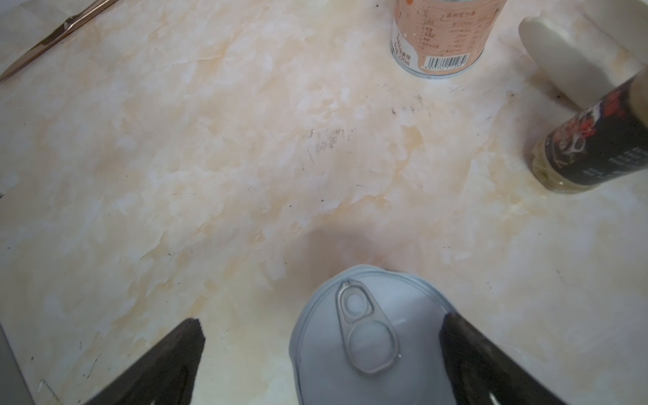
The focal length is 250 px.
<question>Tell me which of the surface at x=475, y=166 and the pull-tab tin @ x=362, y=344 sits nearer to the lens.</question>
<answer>pull-tab tin @ x=362, y=344</answer>
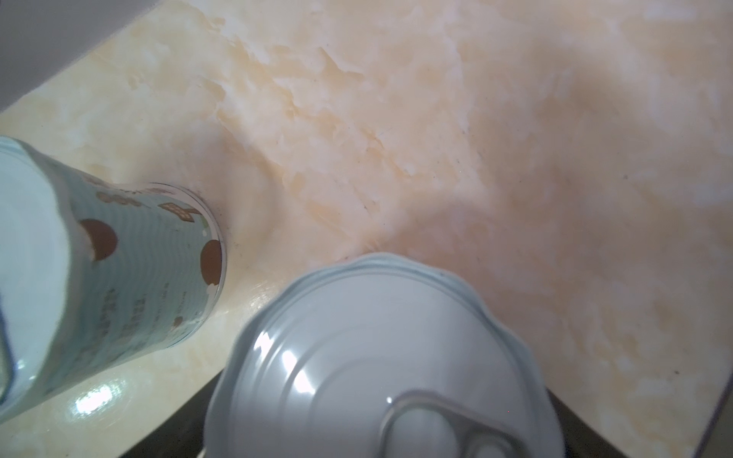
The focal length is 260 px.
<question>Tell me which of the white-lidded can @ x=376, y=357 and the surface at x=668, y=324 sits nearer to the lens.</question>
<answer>white-lidded can @ x=376, y=357</answer>
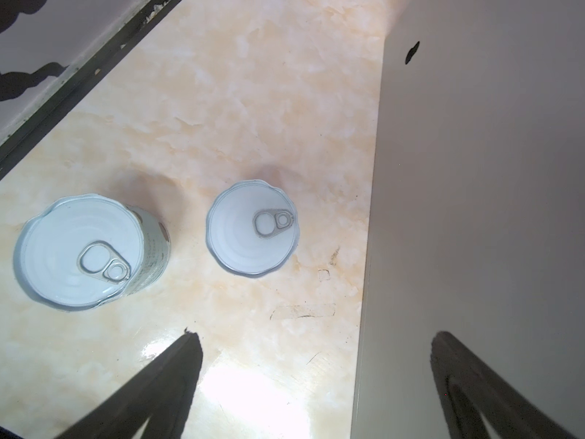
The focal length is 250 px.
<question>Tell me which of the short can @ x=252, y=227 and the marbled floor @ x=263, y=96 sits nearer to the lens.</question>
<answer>short can</answer>
